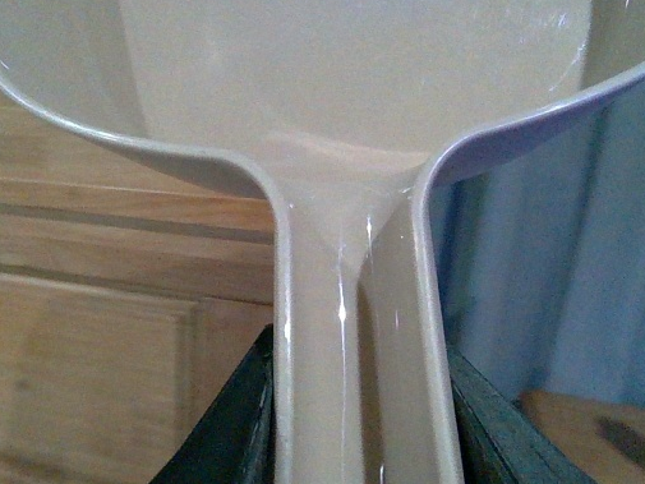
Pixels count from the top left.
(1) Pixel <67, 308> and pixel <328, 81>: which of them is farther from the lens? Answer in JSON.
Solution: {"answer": "pixel <67, 308>"}
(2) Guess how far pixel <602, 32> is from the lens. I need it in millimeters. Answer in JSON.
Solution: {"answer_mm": 168}
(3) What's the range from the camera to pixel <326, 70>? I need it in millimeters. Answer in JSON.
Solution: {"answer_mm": 181}
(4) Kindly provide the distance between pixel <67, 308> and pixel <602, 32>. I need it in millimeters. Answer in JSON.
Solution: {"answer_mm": 483}
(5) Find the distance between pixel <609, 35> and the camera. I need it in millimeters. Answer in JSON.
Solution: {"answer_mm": 164}
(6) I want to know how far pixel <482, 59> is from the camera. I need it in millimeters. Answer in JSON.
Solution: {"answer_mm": 174}
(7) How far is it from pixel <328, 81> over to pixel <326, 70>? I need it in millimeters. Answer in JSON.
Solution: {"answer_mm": 4}
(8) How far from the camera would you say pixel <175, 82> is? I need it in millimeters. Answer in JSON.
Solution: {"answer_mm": 188}
